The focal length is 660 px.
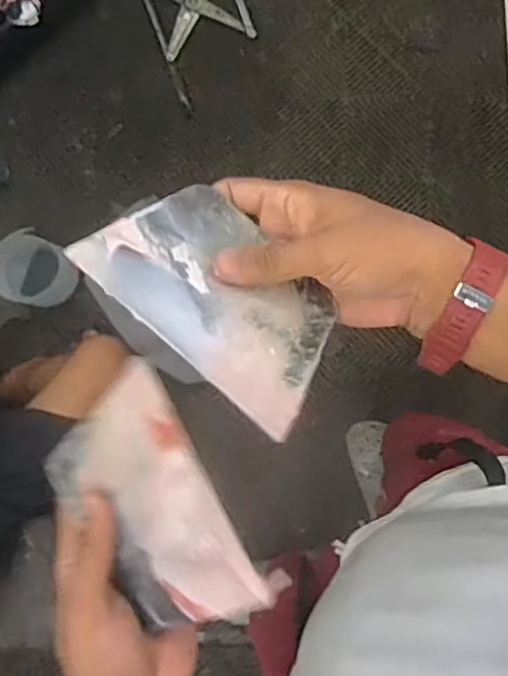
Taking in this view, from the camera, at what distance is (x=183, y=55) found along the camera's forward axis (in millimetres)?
1561

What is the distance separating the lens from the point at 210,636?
148.9cm

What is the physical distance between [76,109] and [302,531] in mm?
1103

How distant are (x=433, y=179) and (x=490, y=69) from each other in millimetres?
302

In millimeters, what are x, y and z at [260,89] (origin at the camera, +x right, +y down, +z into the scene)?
(20, -611, 1542)

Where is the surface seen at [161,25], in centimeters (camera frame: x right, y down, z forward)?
(-21.8, -77.0, 156.0)

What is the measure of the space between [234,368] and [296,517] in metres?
1.152

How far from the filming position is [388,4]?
150.8 centimetres

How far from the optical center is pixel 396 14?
4.937ft

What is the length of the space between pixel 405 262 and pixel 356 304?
1.71 inches

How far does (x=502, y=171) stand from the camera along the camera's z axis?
53.52 inches

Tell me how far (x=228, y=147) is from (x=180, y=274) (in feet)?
4.193

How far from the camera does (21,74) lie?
5.125 ft

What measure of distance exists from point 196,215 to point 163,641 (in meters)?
0.250

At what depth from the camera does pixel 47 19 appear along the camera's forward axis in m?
1.513

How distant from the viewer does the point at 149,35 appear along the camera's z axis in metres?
1.558

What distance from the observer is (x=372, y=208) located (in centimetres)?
36.9

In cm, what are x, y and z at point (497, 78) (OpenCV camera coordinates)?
(56.5, -60.8, 142.7)
